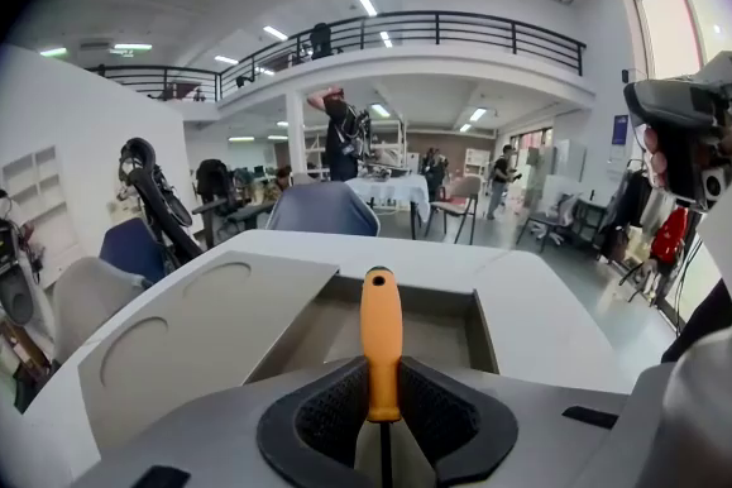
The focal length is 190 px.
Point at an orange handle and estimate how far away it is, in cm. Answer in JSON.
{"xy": [381, 309], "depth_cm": 10.4}
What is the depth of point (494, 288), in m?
0.24
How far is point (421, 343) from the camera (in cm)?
16.7
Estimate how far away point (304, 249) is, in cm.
35.5
